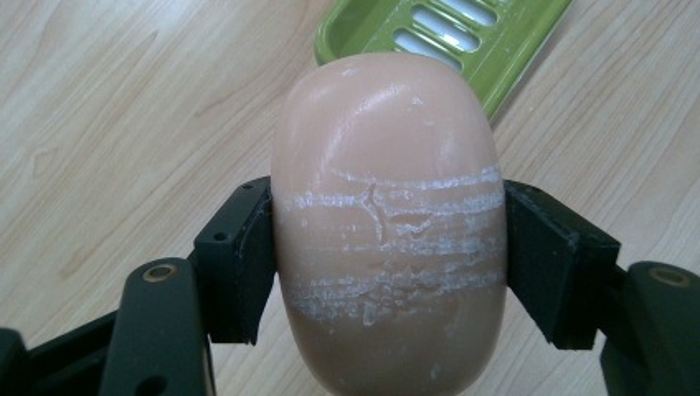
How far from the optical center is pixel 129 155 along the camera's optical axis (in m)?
0.21

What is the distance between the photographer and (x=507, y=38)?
0.19 meters

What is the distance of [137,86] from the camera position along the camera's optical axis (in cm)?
21.5

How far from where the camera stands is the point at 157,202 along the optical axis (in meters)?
0.20

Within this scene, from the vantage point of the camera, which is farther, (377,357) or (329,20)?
(329,20)

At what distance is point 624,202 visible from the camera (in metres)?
0.18

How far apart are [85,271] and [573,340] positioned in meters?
0.23

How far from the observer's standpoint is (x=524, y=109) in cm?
19.4

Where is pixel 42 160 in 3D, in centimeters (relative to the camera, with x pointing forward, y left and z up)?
(21.3, 18.5, 2.2)

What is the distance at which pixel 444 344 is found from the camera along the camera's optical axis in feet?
0.25

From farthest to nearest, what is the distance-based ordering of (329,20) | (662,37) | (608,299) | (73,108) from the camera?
(73,108), (662,37), (329,20), (608,299)

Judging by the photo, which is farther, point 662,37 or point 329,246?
point 662,37

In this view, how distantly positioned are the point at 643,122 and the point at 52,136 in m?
0.34

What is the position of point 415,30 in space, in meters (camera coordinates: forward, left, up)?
(0.195, -0.035, 0.092)

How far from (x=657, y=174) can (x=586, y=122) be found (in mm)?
44

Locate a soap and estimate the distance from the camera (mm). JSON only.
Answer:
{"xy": [388, 216], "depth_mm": 72}

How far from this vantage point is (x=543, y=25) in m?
0.17

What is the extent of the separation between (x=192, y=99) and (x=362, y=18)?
0.355ft
